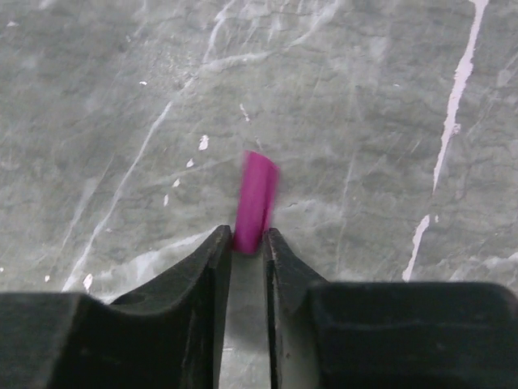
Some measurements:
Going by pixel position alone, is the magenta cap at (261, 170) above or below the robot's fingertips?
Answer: above
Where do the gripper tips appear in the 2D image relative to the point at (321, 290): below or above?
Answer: above
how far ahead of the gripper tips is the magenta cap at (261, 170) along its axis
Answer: 2.2 centimetres
